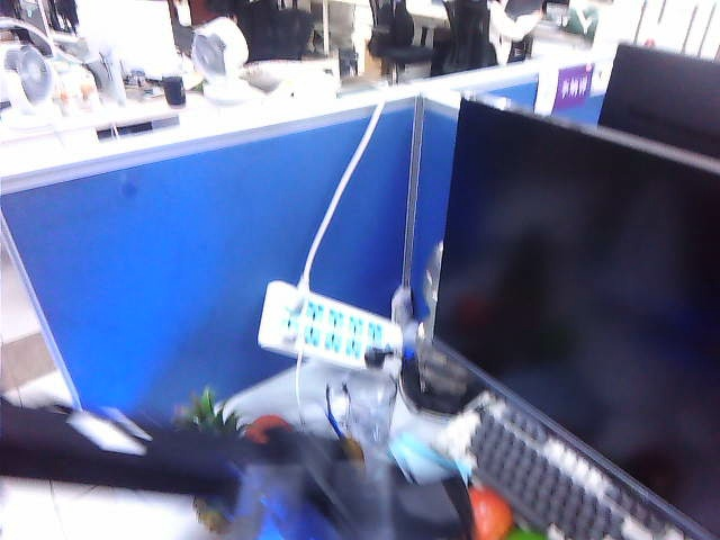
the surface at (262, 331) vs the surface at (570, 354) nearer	The surface at (570, 354).
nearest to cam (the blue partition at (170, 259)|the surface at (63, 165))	The surface at (63, 165).
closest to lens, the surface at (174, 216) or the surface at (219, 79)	The surface at (174, 216).
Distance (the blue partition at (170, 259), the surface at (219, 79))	67.9 in.
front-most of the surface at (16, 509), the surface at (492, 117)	The surface at (492, 117).
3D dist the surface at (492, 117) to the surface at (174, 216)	15.7 in.
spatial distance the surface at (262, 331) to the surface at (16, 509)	15.9 in.
